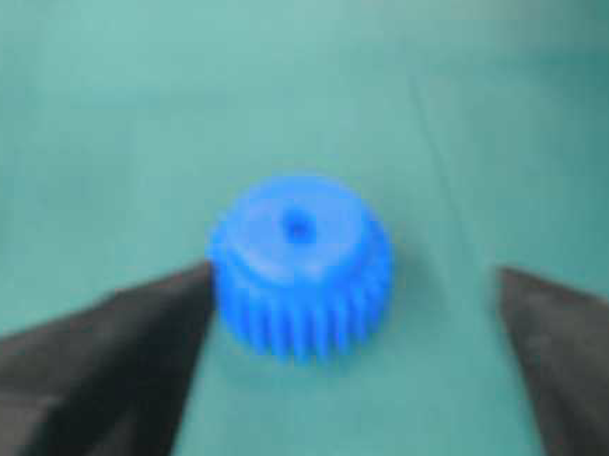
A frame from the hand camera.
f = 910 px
the spot at (132,190) distance to camera = 0.472 m
3D dist the spot at (465,210) to the spot at (416,430) = 0.134 m
camera depth of the spot at (247,206) = 0.401 m
camera-to-spot at (455,330) distance = 0.401 m
the spot at (416,430) camera range = 0.364 m
the spot at (42,308)/the spot at (417,444) farther from lens = The spot at (42,308)
